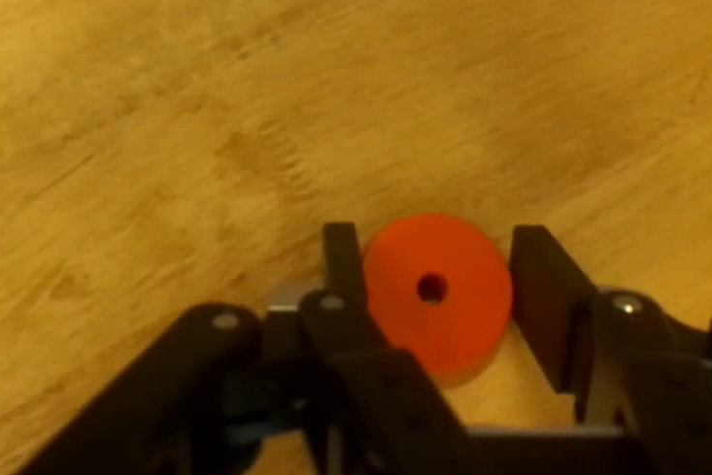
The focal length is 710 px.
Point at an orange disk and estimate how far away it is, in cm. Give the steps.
Location: (440, 324)
Endpoints: (375, 235), (501, 342)
Span in the image = sqrt((501 - 375)^2 + (342 - 235)^2) = 165 px
Physical span ≈ 3.8 cm
Distance from the camera = focal length * physical span / span in the image = 710 * 3.8 / 165 = 16.4 cm
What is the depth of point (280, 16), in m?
0.199
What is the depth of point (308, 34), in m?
0.197
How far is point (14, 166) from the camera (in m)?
0.182
